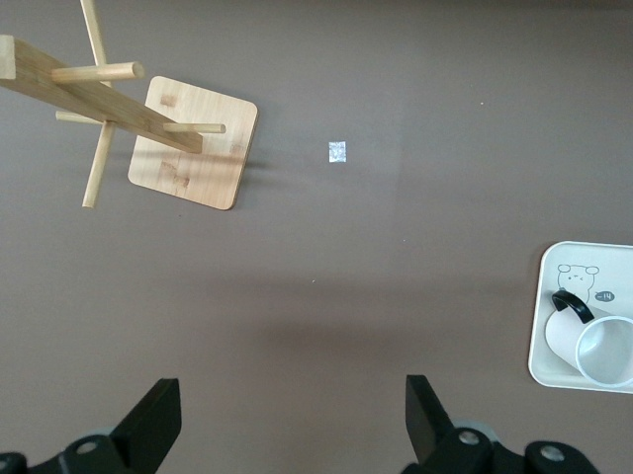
**Question:** Give a pixel on the tray, and its distance along the optical axis in cm.
**Answer:** column 540, row 323, 56 centimetres

**Question:** Give a pixel on a rack, and its distance along the optical axis in cm.
**Answer:** column 193, row 155, 55 centimetres

**Question:** Measure the straight-line distance from pixel column 554, row 96 to pixel column 603, row 48. In cm, please. Roughly is fine.
**Answer:** 9 centimetres

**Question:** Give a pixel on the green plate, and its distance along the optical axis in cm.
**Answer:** not visible

**Question:** How much is the distance from pixel column 598, row 320 to pixel column 97, row 403 (cm)? Roughly is fine.
**Answer:** 73 centimetres

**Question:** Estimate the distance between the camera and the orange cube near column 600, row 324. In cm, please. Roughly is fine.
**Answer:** not in this picture

